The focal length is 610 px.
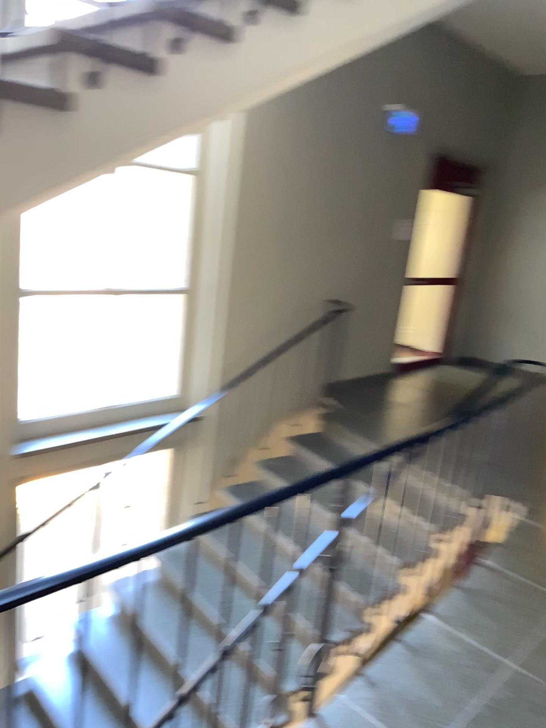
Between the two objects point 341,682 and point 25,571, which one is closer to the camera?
point 341,682

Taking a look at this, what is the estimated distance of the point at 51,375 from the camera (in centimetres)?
386

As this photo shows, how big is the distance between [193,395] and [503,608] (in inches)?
112

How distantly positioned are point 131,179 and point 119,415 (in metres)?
1.67

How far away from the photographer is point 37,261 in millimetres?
3596

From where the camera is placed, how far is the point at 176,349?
186 inches

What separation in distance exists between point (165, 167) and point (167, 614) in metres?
3.04

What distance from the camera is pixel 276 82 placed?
214 cm

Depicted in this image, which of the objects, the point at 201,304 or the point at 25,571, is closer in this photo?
the point at 25,571

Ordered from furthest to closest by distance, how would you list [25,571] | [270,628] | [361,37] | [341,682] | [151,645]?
[25,571] > [151,645] > [270,628] > [361,37] > [341,682]

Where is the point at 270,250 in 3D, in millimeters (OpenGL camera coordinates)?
(-14, 838, -4797)

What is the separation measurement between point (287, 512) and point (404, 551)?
1.02 meters

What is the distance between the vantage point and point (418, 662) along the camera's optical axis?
235 centimetres

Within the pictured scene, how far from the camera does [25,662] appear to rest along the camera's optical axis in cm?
419

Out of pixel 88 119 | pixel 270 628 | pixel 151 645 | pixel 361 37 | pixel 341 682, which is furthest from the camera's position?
pixel 151 645

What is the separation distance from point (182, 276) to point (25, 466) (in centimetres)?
174

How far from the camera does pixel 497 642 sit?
2.52 metres

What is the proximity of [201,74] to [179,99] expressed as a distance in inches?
4.8

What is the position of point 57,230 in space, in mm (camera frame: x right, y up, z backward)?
(-1319, 771, -3713)

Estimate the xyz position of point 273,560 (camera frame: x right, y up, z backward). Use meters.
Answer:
(0.01, -1.42, -4.21)

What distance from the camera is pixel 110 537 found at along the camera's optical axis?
463cm

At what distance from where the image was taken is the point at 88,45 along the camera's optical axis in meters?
1.77
